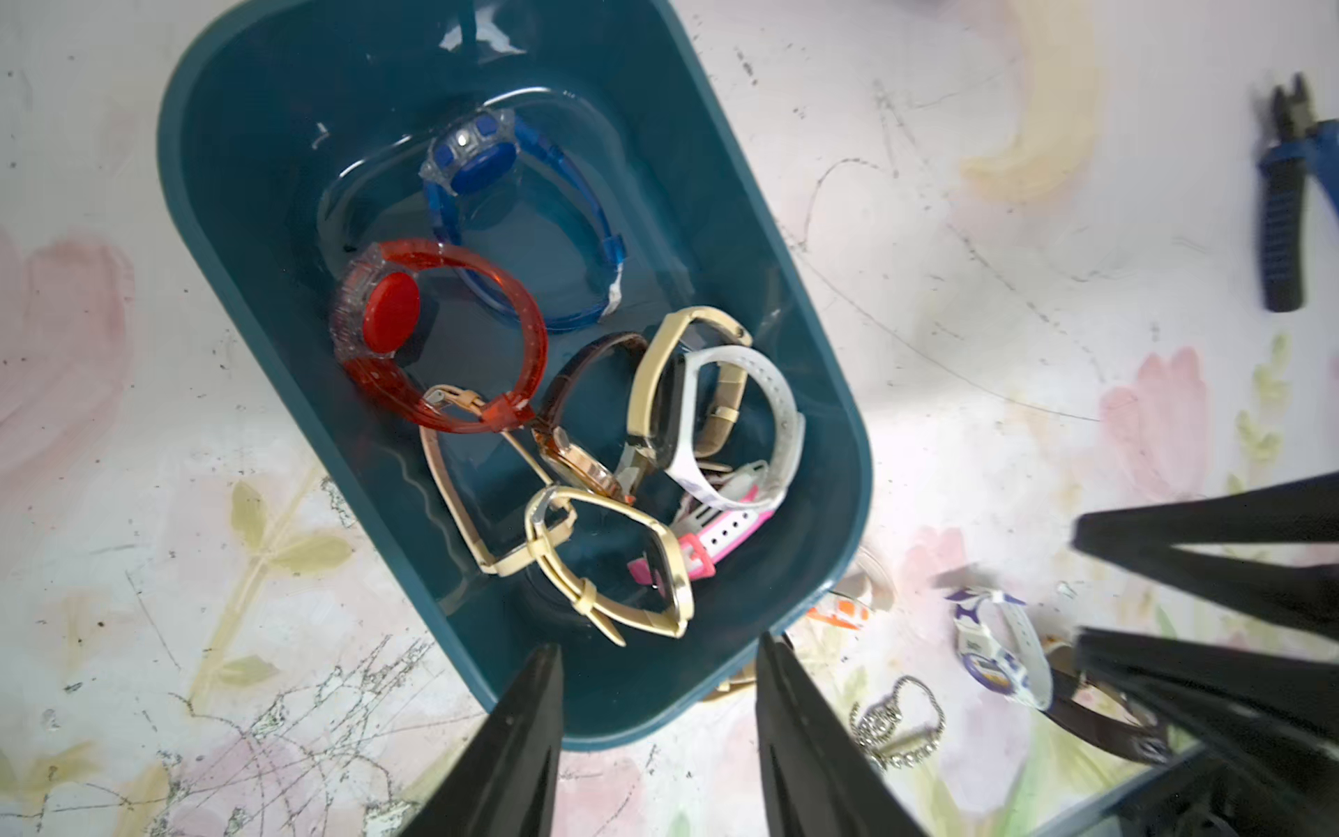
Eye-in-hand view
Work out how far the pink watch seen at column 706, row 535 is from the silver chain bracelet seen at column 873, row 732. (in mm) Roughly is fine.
~171 millimeters
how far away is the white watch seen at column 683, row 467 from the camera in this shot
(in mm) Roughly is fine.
Looks like 177 millimeters.
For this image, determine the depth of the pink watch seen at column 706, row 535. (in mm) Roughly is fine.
Maybe 197 millimeters.
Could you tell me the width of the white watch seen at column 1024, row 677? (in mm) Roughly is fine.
Best guess: 45 millimeters.
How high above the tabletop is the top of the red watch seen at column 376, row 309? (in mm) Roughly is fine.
It reaches 46 millimeters.
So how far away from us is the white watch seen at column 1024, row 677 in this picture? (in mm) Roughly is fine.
Approximately 249 millimeters.
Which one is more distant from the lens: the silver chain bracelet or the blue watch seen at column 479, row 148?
The more distant is the silver chain bracelet.
